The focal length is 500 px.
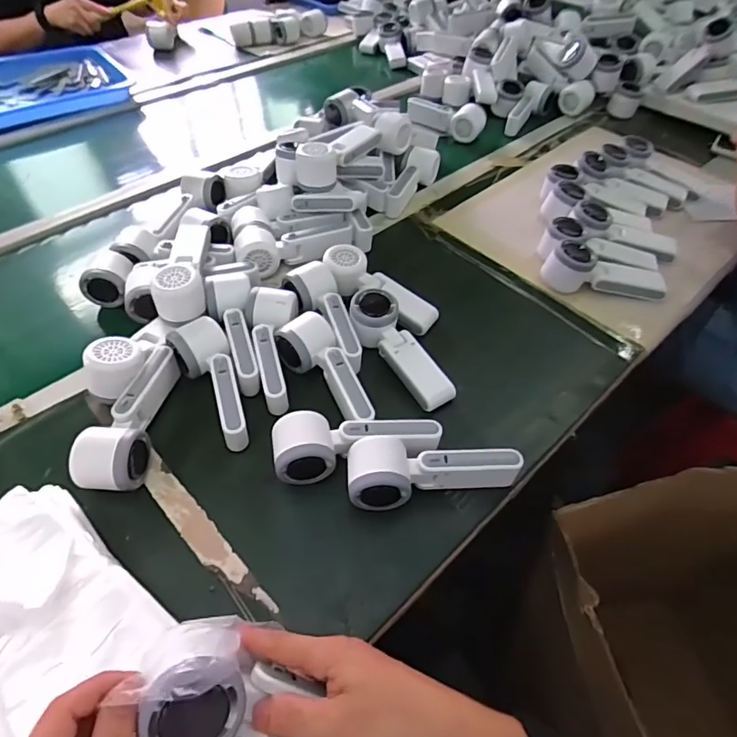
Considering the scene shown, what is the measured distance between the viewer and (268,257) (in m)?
0.676

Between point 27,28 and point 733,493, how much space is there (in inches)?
71.95

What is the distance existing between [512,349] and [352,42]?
111.9cm

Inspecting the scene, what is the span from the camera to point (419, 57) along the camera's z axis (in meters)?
1.220

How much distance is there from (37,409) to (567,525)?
3.726 ft

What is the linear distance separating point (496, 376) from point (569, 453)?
0.752 meters

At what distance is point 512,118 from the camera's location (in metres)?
0.971

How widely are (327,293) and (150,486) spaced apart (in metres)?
0.297

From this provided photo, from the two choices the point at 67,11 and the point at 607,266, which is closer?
the point at 607,266

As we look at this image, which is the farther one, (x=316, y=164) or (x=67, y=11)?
(x=67, y=11)

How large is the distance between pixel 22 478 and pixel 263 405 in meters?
0.243

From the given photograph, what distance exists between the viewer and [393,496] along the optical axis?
0.469 meters

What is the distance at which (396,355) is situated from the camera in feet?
1.885

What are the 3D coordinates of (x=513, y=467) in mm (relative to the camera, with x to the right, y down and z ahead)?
(141, 96, 485)

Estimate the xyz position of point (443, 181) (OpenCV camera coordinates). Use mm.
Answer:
(130, -326, 875)

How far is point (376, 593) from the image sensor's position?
1.462ft

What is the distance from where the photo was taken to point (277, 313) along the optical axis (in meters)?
0.592

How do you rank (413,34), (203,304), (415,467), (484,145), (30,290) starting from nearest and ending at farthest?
(415,467) < (203,304) < (30,290) < (484,145) < (413,34)

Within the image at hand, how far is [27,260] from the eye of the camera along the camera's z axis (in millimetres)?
770

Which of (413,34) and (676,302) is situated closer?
(676,302)

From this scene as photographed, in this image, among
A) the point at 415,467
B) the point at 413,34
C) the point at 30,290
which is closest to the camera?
the point at 415,467

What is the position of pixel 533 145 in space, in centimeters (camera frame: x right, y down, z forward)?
(31.6, -42.8, 96.0)

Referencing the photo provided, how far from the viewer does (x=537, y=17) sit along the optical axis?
1.101 m
